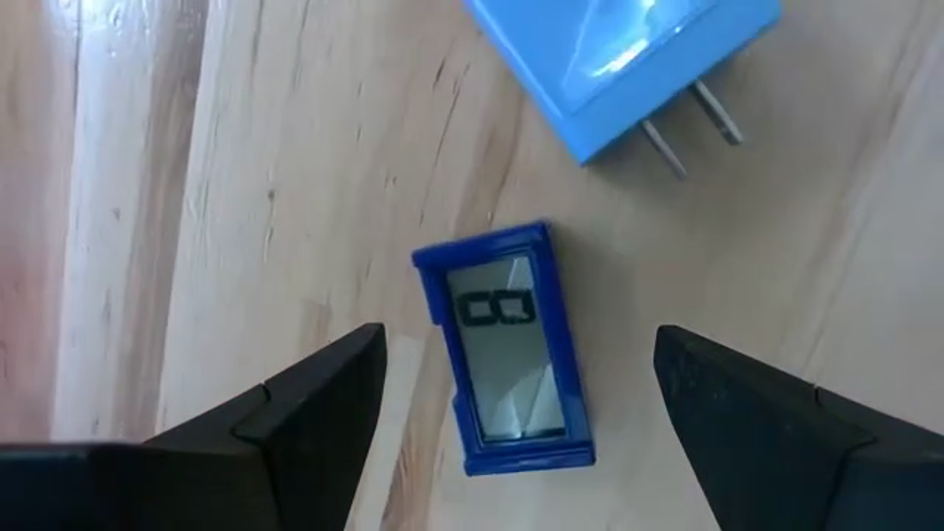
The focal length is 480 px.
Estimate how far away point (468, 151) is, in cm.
13.0
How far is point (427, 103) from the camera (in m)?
0.131
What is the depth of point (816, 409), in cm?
6.6
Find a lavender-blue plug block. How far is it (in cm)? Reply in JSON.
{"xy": [620, 67], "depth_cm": 9.4}
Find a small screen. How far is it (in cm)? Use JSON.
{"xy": [508, 347], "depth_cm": 12.4}
